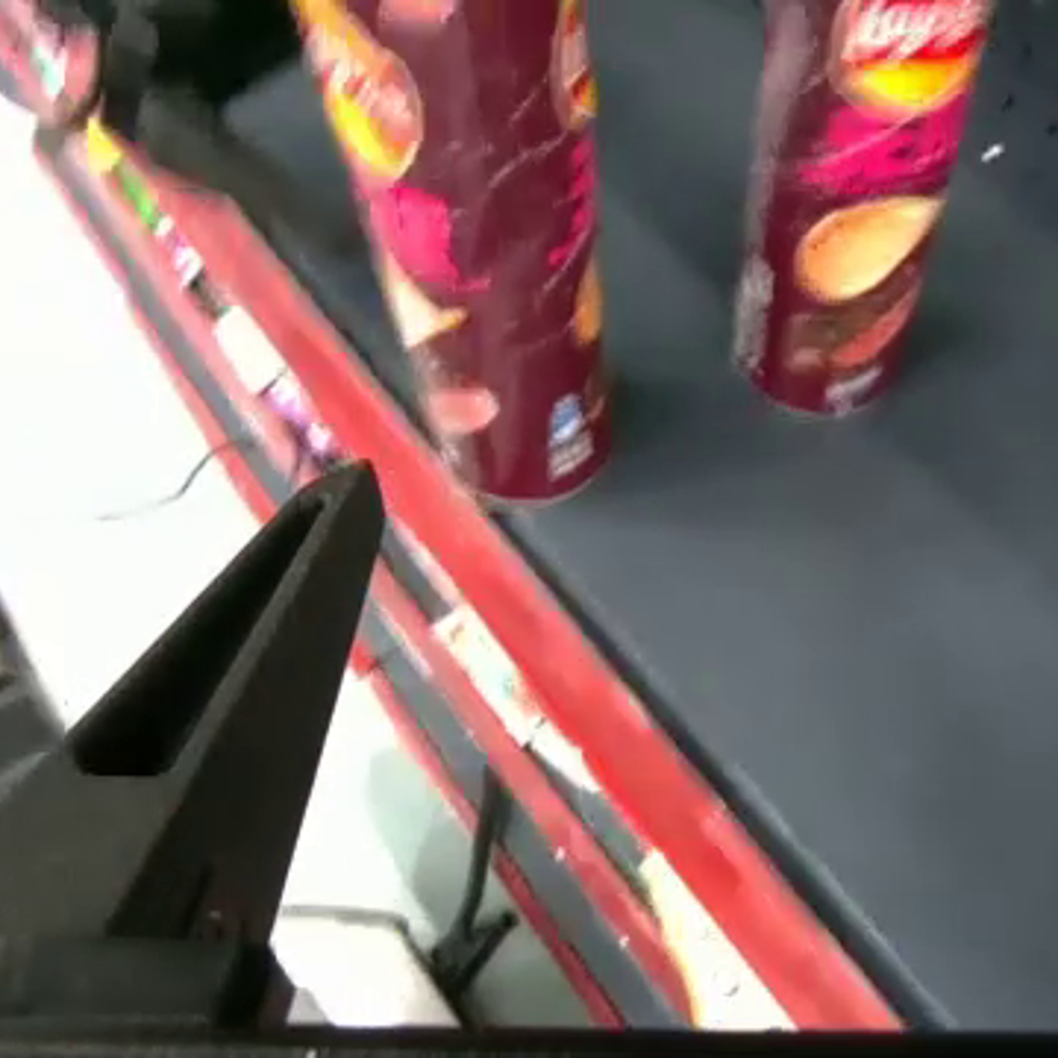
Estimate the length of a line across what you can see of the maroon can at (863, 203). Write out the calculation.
Real size ≈ 5.8 cm
Opposite edges: (754, 192), (939, 211)
Apparent size = √((939 − 754)² + (211 − 192)²) = 186 px
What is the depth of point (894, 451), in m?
0.351
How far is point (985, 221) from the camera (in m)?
0.416
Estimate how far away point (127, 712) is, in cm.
8.2
